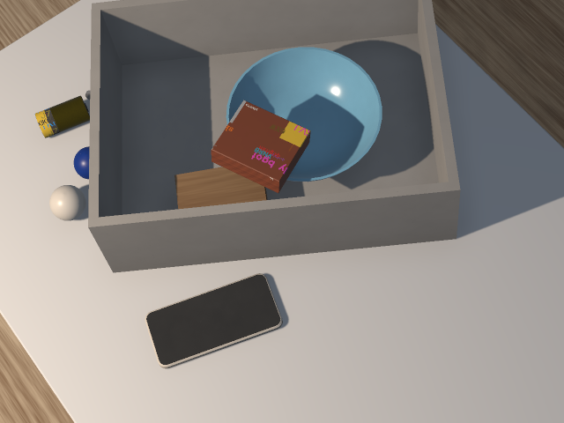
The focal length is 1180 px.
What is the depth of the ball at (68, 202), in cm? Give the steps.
True size ≈ 4.1 cm
Edges: (51, 194), (83, 210)
Size in the image = √((83 - 51)² + (210 - 194)²) = 36 px
Depth = focal length · true size / size in the image = 1180 · 4.1 / 36 = 134.4 cm
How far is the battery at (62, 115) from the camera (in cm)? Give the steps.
True size ≈ 3.2 cm
Edges: (58, 104), (68, 128)
Size in the image = √((68 - 58)² + (128 - 104)²) = 26 px
Depth = focal length · true size / size in the image = 1180 · 3.2 / 26 = 145.2 cm
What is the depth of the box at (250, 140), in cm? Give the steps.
True size ≈ 8.9 cm
Edges: (225, 129), (296, 162)
Size in the image = √((296 - 225)² + (162 - 129)²) = 78 px
Depth = focal length · true size / size in the image = 1180 · 8.9 / 78 = 134.6 cm
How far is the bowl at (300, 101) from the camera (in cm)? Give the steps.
True size ≈ 17.5 cm
Edges: (257, 61), (361, 158)
Size in the image = √((361 - 257)² + (158 - 61)²) = 142 px
Depth = focal length · true size / size in the image = 1180 · 17.5 / 142 = 145.4 cm
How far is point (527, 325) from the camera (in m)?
1.297
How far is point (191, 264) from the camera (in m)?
1.369
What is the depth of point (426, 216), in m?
1.296
